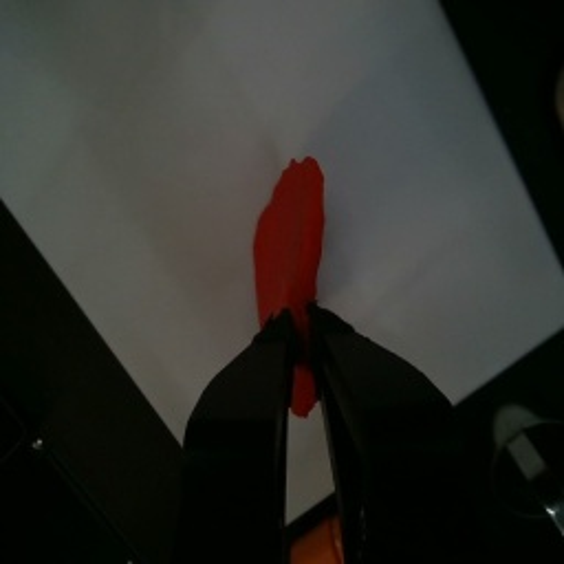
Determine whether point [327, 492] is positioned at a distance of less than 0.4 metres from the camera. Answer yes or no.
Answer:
yes
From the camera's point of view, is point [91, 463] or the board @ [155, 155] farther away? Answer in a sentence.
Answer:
Point [91, 463] sits farther back.
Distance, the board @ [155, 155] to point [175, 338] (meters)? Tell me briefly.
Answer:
About 0.09 metres.
